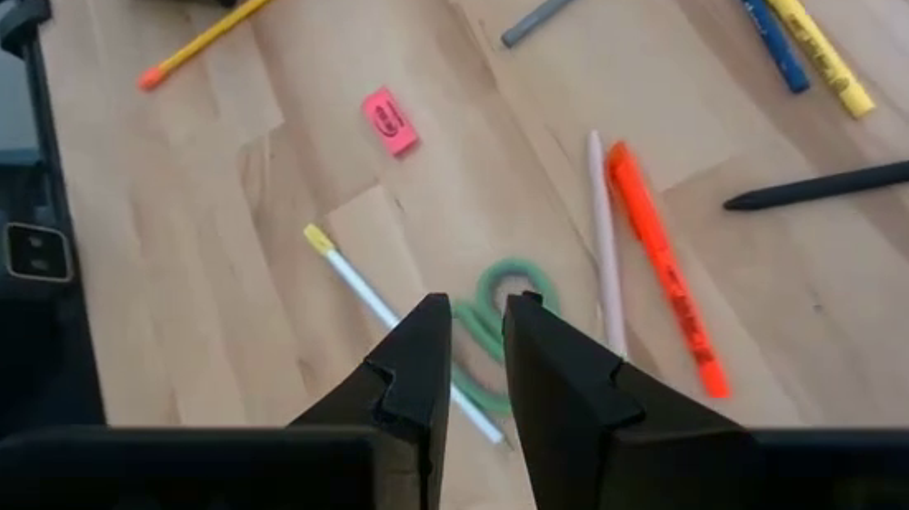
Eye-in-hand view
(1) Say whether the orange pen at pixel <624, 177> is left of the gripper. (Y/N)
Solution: N
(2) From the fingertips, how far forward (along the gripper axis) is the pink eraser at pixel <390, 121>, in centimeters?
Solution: 24.8 cm in the pointing direction.
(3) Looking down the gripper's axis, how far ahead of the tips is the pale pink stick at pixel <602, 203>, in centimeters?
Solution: 18.1 cm more.
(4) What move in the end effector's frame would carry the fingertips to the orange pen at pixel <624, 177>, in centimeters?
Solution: It's 9.3 cm right, 2.2 cm down and 18.3 cm forward.
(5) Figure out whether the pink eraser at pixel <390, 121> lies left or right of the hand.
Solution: Pretty sure it's left.
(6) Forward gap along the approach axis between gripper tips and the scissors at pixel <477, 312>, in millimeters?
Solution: 169 mm forward.
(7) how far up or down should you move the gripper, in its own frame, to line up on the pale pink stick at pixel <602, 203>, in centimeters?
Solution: Move 3.6 cm down.
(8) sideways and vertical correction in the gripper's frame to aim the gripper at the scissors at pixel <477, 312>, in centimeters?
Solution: In gripper coordinates, pointing the fingers straight at the scissors at pixel <477, 312> calls for a shift of 1.5 cm right and 9.6 cm down.
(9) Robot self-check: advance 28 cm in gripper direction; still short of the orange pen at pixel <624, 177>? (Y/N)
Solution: N
